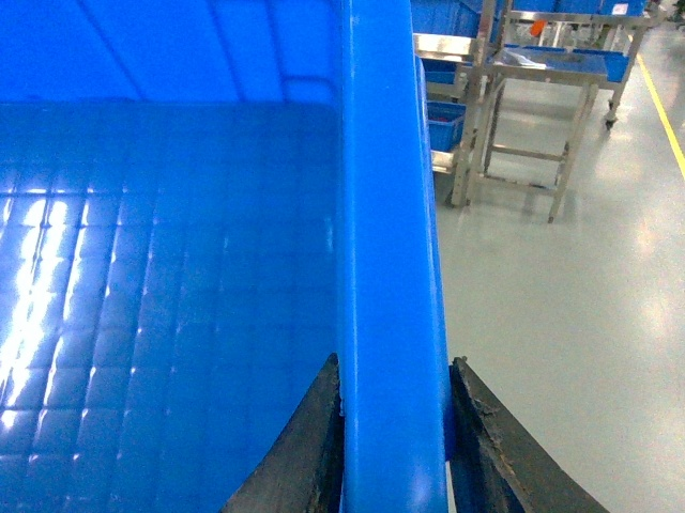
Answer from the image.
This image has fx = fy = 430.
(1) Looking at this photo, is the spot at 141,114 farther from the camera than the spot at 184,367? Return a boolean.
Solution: true
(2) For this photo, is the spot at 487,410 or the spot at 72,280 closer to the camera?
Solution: The spot at 487,410 is closer.
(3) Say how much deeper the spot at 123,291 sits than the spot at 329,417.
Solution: 6.6 in.
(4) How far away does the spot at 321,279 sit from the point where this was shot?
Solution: That's 9.3 in.
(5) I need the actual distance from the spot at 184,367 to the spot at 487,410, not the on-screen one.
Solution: Roughly 7.4 in in a straight line.
